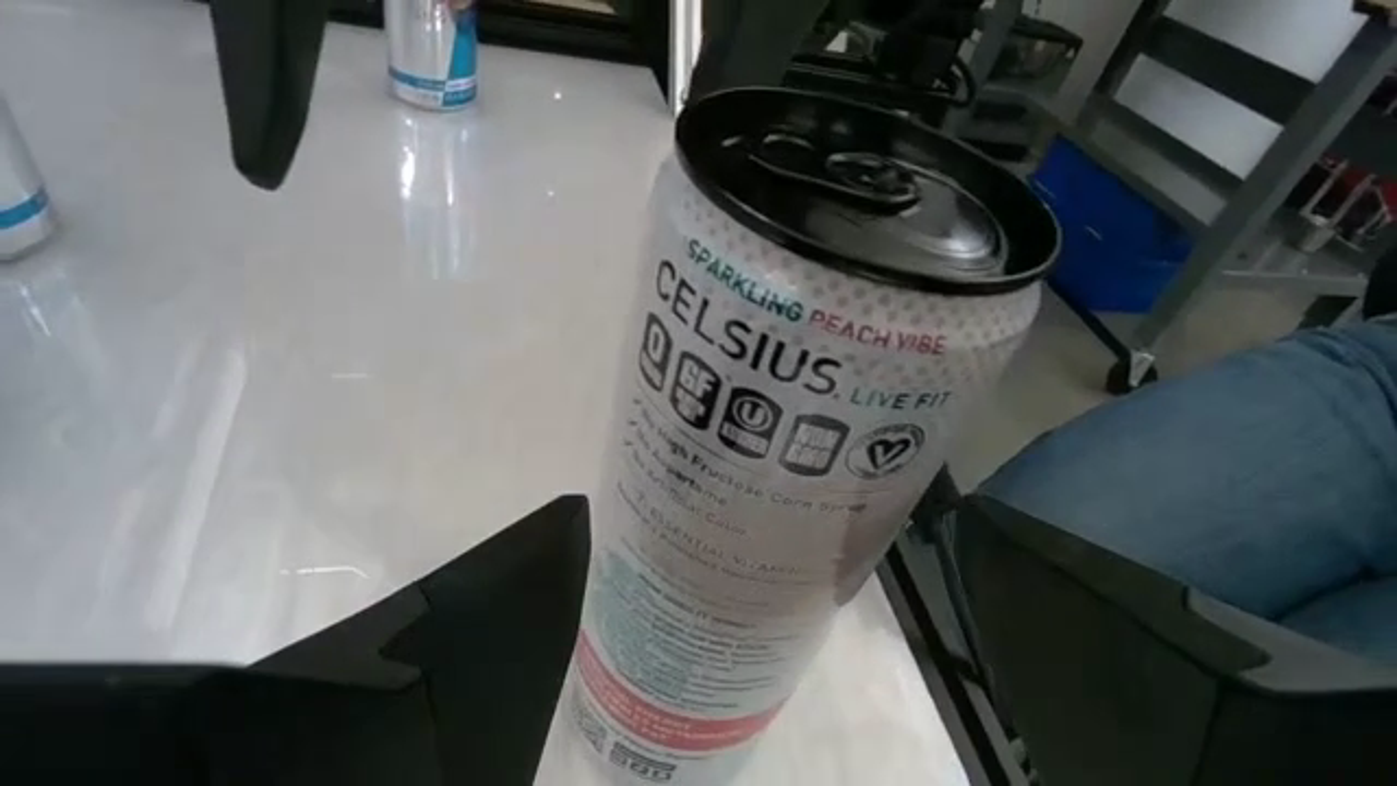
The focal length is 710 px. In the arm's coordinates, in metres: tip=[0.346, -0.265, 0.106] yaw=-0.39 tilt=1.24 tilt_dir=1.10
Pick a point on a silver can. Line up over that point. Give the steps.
Silver can: at (27, 215)
Going straight down, the gripper lands at: (770, 524)
Offset right in the picture ≈ -0.252 m
Offset up in the picture ≈ 0.174 m
Picture right, in the arm's axes = (cos(yaw), sin(yaw)) = (cos(-0.39), sin(-0.39)) = (0.925, -0.380)
Picture up, in the arm's axes = (-sin(yaw), cos(yaw)) = (0.380, 0.925)
Move = offset right · picture right + offset up · picture up = -0.252 · (0.925, -0.380) + 0.174 · (0.380, 0.925) = (-0.167, 0.257) m
New position = tip + move = (0.346, -0.265) + (-0.167, 0.257) = (0.179, -0.008) m
Distance to move = √((-0.167)² + 0.257²) = 0.306 m
Lined up before the move (within 0.02 m)? 0.306 ≥ 0.02, so no
